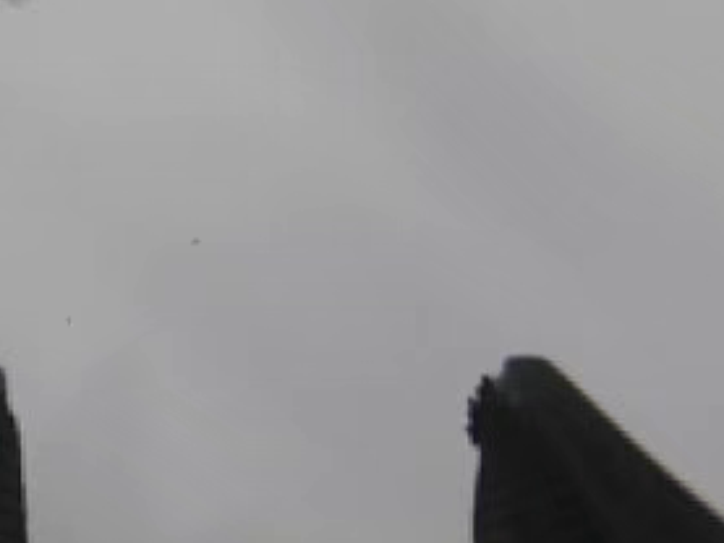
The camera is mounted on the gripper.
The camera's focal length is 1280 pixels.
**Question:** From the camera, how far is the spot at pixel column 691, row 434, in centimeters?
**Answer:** 31.2 centimeters.

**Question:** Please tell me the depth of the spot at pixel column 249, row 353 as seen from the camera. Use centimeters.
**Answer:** 31.5 centimeters.

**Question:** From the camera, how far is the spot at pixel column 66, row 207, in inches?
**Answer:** 12.2 inches.

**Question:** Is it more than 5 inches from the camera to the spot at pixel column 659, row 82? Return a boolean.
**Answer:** True

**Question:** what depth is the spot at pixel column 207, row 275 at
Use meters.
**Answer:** 0.312 meters.

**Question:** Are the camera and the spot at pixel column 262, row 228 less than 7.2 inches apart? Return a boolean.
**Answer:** False

